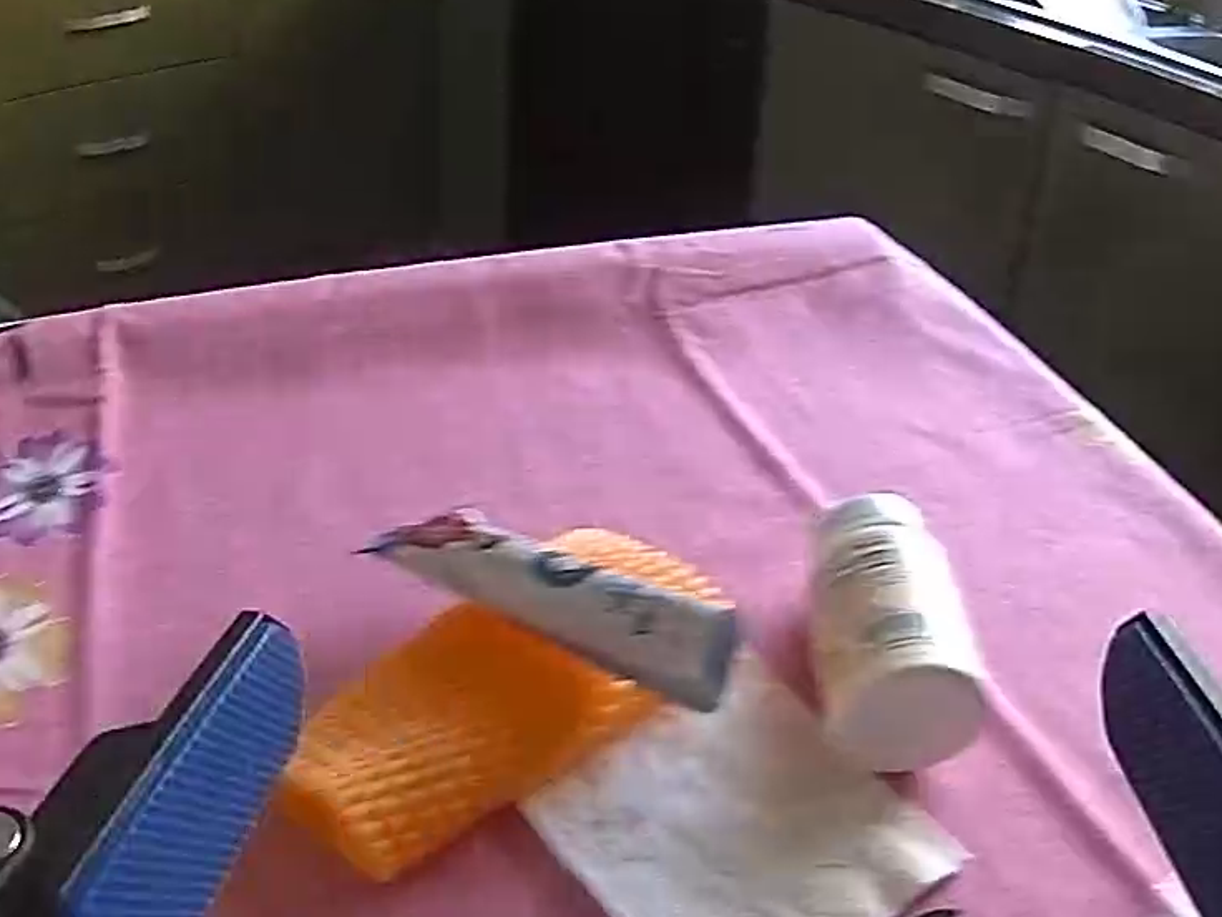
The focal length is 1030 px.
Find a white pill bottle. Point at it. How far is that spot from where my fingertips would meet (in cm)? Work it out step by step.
Where the fingertips would meet: at (696, 615), depth: about 13.1 cm
White pill bottle: at (897, 657), depth: about 26.4 cm
Ahead = object depth - fingertip depth = 26.4 - 13.1 = 13.3 cm
Right of the fingertips: about 5.4 cm
Down from the fingertips: about 4.8 cm
Straight-line distance = sqrt(ahead^2 + right^2 + down^2) = sqrt(13.3^2 + 5.4^2 + 4.8^2) = 15.1 cm
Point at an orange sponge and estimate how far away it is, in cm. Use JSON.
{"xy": [455, 725], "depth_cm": 25.5}
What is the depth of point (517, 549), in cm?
28.7
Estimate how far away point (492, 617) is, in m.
0.287
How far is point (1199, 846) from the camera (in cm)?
8.1
